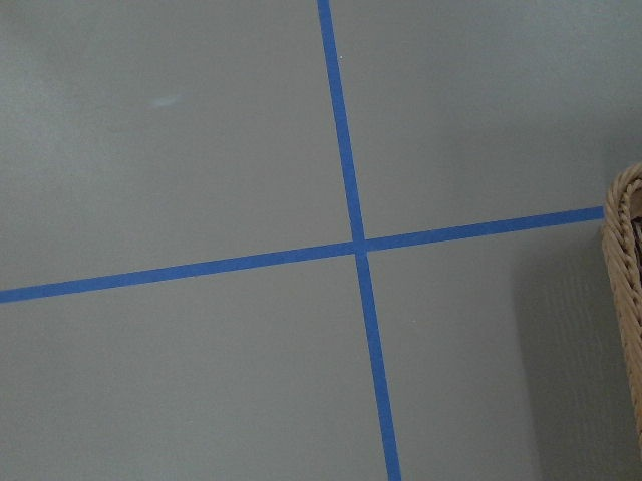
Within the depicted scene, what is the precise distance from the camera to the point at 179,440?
0.371 m

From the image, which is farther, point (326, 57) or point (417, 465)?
point (326, 57)

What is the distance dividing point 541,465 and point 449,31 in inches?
14.18

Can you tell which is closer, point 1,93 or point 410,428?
point 410,428

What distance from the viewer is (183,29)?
0.402m

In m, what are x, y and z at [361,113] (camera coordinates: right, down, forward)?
(0.034, -0.108, 0.391)

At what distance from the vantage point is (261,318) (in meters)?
0.378

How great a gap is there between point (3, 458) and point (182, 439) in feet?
0.483

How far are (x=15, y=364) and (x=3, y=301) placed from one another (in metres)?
0.053

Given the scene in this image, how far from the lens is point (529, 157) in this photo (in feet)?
1.258

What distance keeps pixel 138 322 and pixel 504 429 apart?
11.95 inches

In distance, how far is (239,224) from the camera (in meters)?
0.385

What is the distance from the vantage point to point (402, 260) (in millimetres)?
379

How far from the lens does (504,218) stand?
380mm

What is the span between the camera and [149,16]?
15.90 inches

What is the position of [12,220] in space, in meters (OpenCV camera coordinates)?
(-0.260, -0.018, 0.391)

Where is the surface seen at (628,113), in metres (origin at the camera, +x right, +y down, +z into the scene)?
(0.255, -0.107, 0.385)

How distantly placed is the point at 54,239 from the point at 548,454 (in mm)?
434

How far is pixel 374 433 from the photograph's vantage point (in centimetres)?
36.7

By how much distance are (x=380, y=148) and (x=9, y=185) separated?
1.035ft
